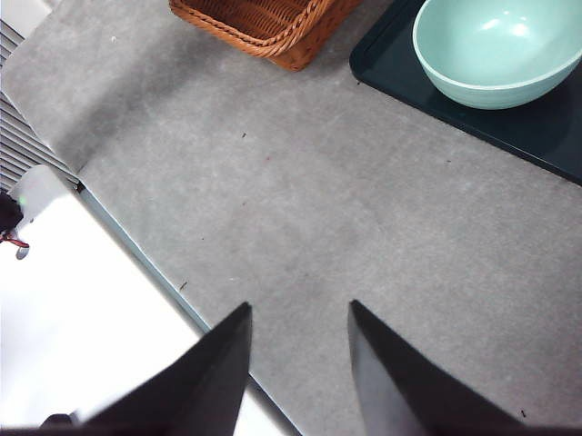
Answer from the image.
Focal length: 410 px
How far to the side of the end effector does the dark tray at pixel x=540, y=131 lie? Measure in centimeters. Just the number. Count left as positive. Answer: -17.8
How far to the side of the end effector does the teal bowl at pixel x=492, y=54 lie? Measure in centimeters. Just the number. Count left as positive. Answer: -16.1
How far to the side of the end effector does the wicker basket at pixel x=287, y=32 lie? Measure in centimeters. Just the number. Count left as positive. Answer: +0.9
i need the depth for the dark tray
Measure in centimeters. Just the number. Answer: 30.4
Tell me the along-axis distance from the gripper's tips to the wicker basket. Measure in centimeters. Just the number. Answer: 28.2
